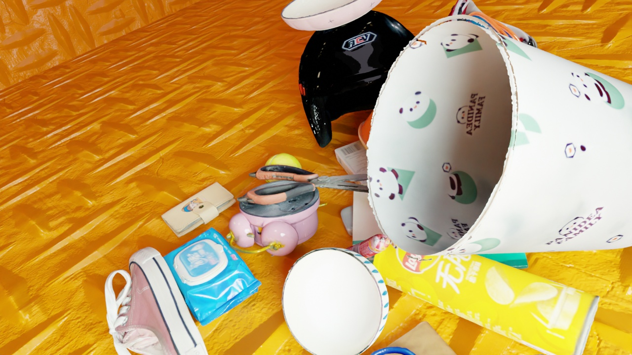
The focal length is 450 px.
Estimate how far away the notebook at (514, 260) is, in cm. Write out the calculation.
Edges: (351, 228), (525, 254)
True size across the line of sight ≈ 23.1 cm
Size in pixels = √((525 − 351)² + (254 − 228)²) = 176 px
Depth = focal length × true size / size in pixels = 450 × 23.1 / 176 = 59.1 cm
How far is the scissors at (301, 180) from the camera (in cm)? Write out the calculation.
Edges: (248, 192), (368, 191)
True size across the line of sight ≈ 17.7 cm
Size in pixels = √((368 − 248)² + (192 − 191)²) = 120 px
Depth = focal length × true size / size in pixels = 450 × 17.7 / 120 = 66.4 cm
